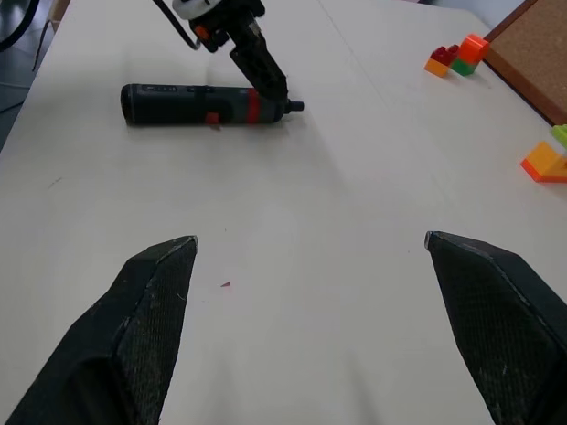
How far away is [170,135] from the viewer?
349 millimetres

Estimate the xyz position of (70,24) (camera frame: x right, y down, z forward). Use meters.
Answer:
(-0.266, -0.236, 0.439)

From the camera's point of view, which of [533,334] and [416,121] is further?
[416,121]

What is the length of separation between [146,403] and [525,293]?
0.241 ft

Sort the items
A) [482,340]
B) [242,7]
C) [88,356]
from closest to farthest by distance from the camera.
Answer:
[88,356]
[482,340]
[242,7]

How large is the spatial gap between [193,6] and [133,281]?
0.283 m

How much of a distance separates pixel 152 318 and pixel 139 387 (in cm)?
1.2

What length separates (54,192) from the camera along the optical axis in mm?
281

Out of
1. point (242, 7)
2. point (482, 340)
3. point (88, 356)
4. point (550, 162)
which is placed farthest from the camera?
point (550, 162)

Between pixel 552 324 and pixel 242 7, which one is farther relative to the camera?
pixel 242 7

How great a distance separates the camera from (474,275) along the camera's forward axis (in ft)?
0.261

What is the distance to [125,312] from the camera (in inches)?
2.44

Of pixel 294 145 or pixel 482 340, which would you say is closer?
pixel 482 340

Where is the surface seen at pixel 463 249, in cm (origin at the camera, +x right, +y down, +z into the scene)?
(4.3, 0.9, 8.5)

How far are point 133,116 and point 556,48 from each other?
673mm

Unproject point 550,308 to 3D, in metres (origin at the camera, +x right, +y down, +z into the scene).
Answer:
(0.047, 0.017, 0.063)

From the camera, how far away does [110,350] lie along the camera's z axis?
5.6cm

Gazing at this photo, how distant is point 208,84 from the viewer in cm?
41.5

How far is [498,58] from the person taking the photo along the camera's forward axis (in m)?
0.651

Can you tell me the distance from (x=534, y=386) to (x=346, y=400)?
0.606 ft

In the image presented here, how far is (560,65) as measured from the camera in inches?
22.82

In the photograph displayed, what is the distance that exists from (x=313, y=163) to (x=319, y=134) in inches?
1.96

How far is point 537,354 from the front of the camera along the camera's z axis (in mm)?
61
